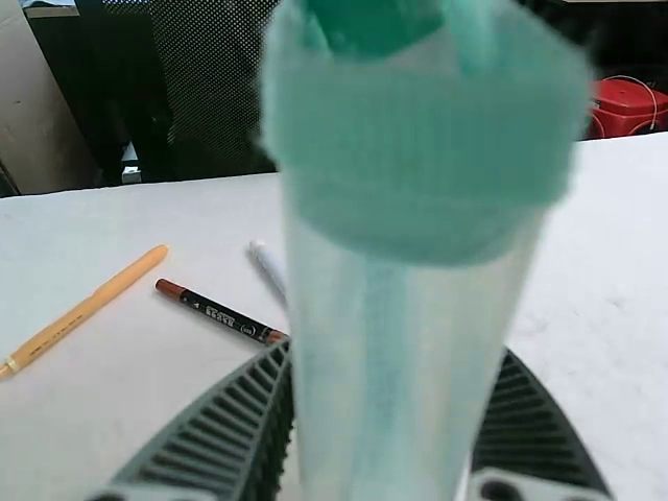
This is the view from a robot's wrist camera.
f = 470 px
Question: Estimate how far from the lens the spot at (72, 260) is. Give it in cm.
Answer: 36.3 centimeters

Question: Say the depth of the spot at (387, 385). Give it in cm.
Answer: 10.5 centimeters

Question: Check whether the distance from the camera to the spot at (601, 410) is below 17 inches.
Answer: yes

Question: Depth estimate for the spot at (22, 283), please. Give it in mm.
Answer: 345 millimeters

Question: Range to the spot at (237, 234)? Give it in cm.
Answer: 37.7 centimeters

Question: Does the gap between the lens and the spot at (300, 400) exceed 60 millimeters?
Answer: yes

